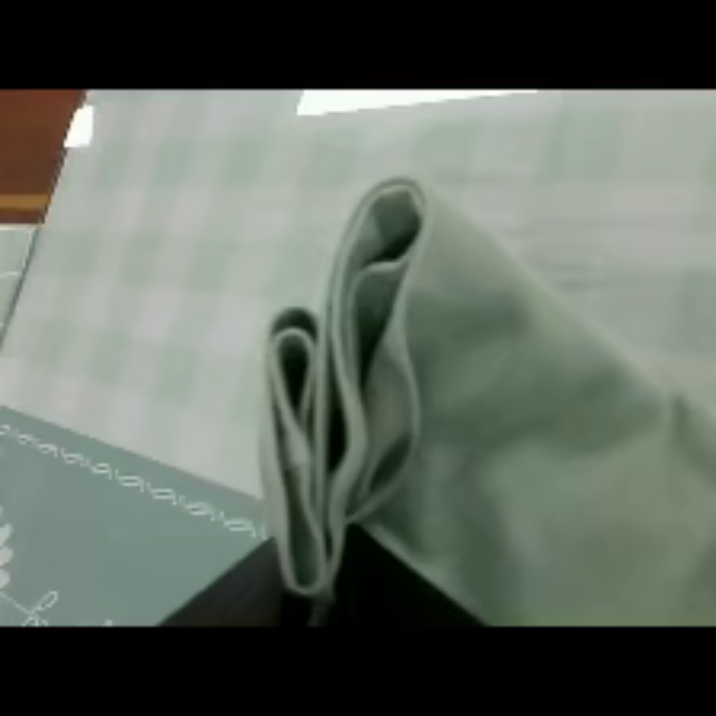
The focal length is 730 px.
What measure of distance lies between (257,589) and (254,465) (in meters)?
0.28

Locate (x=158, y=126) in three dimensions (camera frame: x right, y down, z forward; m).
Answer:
(-0.120, -0.214, 0.578)

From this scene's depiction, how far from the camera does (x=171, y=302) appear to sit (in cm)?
50.9

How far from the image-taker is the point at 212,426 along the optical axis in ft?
1.48

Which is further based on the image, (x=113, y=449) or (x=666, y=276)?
(x=113, y=449)

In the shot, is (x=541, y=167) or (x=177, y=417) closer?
(x=541, y=167)

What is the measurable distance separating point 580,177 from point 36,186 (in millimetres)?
503

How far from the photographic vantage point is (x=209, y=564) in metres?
0.42

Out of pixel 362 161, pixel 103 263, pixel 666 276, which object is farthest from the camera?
pixel 103 263

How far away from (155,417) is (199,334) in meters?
0.06

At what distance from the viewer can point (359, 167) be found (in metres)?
0.43

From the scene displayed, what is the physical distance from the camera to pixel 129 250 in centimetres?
55.9

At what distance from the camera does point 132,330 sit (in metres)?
0.53

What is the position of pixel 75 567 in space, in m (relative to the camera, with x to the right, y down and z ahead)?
(-0.158, 0.114, 0.494)

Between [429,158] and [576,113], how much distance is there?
0.08 metres

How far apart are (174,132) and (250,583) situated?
488 mm

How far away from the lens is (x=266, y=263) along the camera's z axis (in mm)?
459

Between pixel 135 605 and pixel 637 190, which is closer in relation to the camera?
pixel 637 190

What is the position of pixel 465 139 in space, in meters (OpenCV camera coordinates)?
(0.082, -0.137, 0.388)

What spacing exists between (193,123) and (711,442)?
42.4 centimetres

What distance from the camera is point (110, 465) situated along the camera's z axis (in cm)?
50.4

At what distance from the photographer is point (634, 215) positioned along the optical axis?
1.048 feet

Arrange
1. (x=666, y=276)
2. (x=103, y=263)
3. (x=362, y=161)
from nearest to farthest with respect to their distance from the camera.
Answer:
(x=666, y=276), (x=362, y=161), (x=103, y=263)
